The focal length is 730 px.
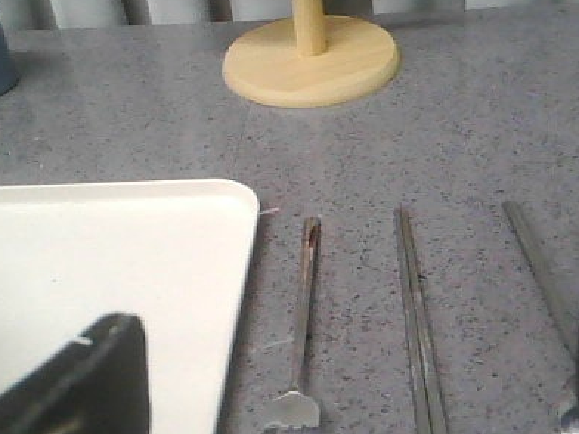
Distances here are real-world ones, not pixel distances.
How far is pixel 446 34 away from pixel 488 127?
155 mm

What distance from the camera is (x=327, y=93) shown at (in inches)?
21.61

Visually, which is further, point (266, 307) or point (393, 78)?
point (393, 78)

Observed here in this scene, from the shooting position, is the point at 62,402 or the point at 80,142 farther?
the point at 80,142

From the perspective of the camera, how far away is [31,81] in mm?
627

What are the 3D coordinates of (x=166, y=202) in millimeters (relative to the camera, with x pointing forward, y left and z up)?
(473, 78, 9)

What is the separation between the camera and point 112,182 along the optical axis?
47.7 cm

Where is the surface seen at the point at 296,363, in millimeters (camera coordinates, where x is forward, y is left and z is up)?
(360, -4, -71)

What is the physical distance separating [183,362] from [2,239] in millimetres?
161

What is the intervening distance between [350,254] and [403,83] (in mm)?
202

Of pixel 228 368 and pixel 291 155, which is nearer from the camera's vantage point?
pixel 228 368

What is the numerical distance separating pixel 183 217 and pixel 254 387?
0.457 ft

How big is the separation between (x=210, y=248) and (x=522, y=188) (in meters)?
0.196

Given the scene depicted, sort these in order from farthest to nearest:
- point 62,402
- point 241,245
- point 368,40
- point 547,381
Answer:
point 368,40 > point 241,245 > point 547,381 > point 62,402

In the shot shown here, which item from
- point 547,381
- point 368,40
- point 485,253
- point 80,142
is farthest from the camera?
point 368,40

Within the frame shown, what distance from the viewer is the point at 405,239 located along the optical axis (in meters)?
0.421

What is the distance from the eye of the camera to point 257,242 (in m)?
0.437

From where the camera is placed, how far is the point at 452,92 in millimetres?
549

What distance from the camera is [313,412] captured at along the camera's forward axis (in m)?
0.338

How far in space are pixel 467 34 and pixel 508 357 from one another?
0.359m

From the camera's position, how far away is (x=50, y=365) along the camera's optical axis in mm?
100

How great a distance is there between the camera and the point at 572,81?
1.781 feet

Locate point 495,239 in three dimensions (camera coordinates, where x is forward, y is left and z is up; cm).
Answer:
(41.5, -11.9, -1.3)
